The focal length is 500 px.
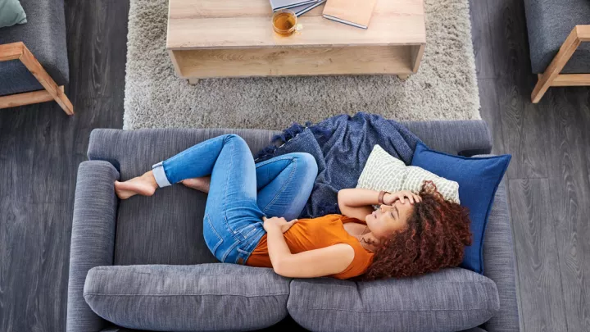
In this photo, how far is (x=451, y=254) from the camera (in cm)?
169

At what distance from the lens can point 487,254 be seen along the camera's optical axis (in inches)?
72.3

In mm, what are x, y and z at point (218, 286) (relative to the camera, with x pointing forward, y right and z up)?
(1617, -247, -388)

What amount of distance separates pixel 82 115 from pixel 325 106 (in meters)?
1.29

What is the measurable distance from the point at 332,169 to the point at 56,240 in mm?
1410

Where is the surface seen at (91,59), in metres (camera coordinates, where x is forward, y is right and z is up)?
(2.76, -1.12, 0.59)

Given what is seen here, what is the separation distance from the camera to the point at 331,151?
2.07 meters

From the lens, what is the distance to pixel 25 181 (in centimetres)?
253

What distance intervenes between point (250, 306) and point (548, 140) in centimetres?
188

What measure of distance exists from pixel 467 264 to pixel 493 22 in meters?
1.64

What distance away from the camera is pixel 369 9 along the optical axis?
2.27 m

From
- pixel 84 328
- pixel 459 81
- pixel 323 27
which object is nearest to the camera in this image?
pixel 84 328

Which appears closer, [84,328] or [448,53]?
[84,328]

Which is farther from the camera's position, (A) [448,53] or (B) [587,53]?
(A) [448,53]

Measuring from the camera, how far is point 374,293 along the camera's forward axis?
162 centimetres

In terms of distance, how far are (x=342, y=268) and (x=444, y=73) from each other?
1506mm

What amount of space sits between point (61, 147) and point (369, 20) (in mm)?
1676

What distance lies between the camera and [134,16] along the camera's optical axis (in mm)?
2811

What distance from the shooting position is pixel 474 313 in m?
1.59

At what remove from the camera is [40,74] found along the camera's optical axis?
7.47ft

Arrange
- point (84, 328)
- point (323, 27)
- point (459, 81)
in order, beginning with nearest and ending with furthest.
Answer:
point (84, 328)
point (323, 27)
point (459, 81)

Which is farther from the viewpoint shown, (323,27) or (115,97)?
(115,97)

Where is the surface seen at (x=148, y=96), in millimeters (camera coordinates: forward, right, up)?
(2660, -776, 369)
